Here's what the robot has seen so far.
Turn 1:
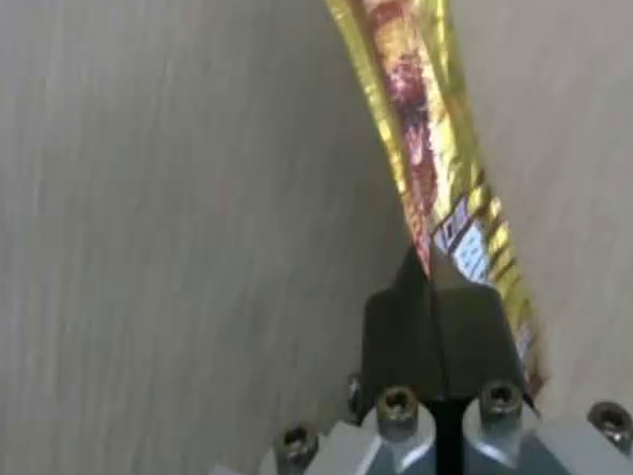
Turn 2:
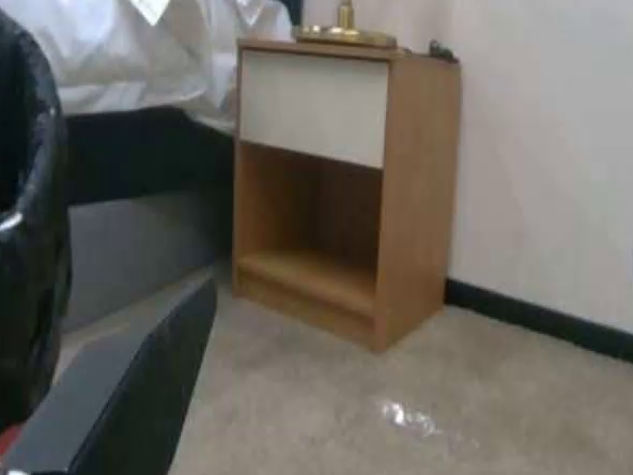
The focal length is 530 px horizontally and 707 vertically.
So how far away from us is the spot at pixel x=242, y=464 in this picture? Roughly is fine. 29 inches.
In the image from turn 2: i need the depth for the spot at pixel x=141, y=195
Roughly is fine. 45 inches.
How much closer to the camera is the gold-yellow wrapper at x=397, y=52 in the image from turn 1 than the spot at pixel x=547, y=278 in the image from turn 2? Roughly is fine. 39 inches.
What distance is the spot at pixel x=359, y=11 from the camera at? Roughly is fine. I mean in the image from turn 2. 53 inches.
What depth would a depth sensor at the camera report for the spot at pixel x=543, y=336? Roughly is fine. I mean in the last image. 44 inches.
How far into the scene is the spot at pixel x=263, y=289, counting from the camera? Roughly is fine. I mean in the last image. 48 inches.
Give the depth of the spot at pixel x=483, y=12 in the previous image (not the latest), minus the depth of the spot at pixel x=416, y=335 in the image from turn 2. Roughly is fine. -36 inches.
